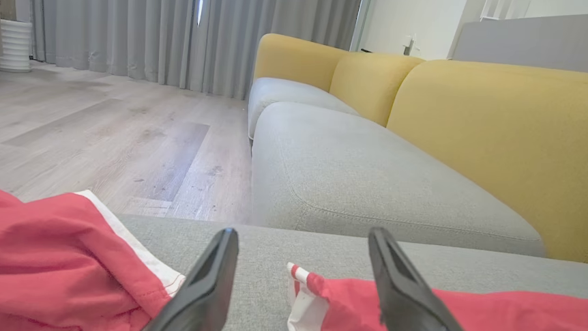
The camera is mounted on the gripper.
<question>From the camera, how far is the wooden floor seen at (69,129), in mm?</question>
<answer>About 1627 mm</answer>
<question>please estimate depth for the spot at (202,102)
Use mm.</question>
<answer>About 2978 mm</answer>
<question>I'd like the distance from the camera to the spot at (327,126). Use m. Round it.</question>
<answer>About 1.05 m</answer>
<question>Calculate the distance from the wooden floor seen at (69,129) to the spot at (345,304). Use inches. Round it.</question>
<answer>About 72 in</answer>
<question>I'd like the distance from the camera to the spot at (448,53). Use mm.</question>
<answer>About 1781 mm</answer>
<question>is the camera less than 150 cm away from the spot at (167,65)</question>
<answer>No</answer>
